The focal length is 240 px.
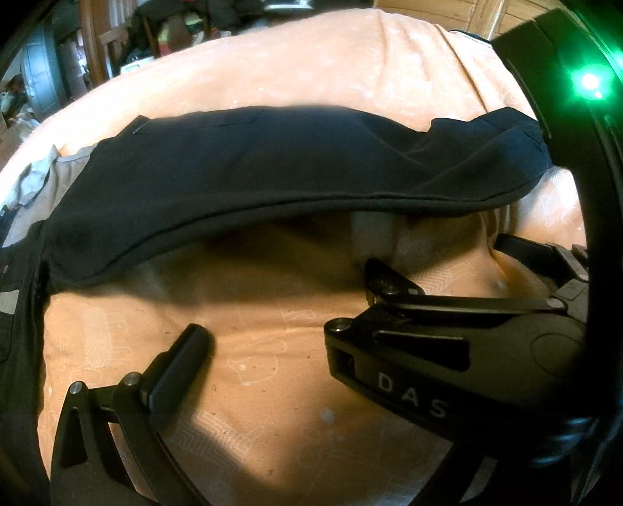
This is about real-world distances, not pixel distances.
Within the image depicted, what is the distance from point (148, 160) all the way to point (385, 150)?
0.19 meters

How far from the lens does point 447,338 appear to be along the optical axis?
60mm

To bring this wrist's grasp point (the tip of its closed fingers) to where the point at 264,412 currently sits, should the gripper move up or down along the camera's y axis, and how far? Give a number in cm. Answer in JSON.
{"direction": "down", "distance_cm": 3.8}

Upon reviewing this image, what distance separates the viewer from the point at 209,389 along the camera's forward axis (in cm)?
10.1

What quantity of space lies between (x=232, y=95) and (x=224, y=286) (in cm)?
20.0

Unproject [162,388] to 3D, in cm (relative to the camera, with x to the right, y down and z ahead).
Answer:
(-5.8, 5.1, 7.2)

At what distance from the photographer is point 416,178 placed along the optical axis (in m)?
0.14

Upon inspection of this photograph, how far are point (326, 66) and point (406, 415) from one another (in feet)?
1.03

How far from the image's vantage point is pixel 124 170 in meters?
0.15

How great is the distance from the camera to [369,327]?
78 mm

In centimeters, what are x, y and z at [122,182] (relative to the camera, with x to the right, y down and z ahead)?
(-15.0, -6.3, 14.3)

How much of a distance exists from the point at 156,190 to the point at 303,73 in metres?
0.20

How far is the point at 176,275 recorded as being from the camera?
0.406ft

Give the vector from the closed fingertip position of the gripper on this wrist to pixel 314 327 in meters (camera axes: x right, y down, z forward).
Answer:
(0.003, -0.002, -0.013)

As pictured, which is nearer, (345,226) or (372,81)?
(345,226)

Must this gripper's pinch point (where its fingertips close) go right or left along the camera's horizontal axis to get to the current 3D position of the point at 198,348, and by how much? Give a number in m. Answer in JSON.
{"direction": "left", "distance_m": 0.052}

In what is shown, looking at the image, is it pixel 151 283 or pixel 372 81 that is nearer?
pixel 151 283

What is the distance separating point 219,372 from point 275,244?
0.244ft

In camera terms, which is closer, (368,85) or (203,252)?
(203,252)

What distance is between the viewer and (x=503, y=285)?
0.12 m

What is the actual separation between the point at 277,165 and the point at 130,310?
0.422ft

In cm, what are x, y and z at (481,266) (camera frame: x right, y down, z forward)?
(10.9, 0.4, 12.4)

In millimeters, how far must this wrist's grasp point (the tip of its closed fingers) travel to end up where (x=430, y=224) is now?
95

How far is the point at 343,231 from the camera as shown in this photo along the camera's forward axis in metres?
0.13

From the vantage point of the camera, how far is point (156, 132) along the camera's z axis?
0.560 feet
